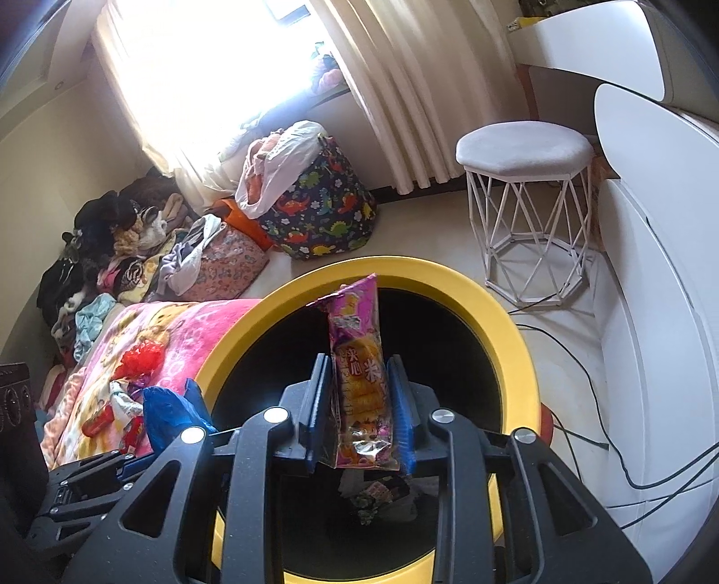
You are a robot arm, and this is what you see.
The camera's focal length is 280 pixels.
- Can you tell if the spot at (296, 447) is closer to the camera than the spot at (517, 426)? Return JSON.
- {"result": true}
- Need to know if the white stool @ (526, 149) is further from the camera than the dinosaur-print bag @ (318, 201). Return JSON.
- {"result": false}
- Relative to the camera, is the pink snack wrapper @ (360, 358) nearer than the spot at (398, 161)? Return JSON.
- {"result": true}
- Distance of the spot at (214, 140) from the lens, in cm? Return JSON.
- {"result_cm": 143.6}
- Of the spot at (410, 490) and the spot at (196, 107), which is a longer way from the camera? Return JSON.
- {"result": "spot at (196, 107)"}
